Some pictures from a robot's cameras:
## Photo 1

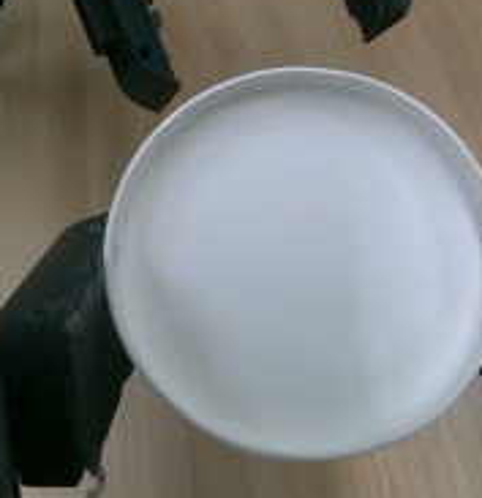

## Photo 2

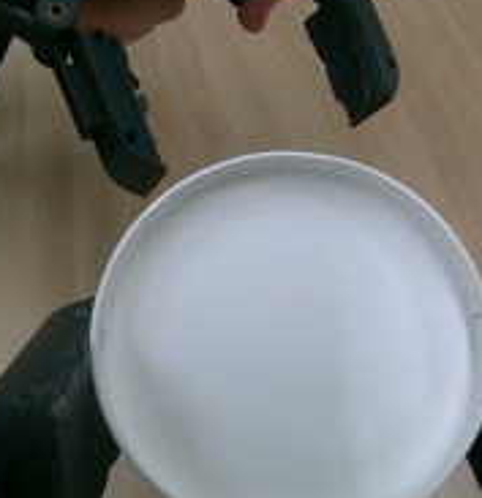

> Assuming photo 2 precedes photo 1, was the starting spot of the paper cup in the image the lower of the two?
yes
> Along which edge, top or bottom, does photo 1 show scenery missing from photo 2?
bottom
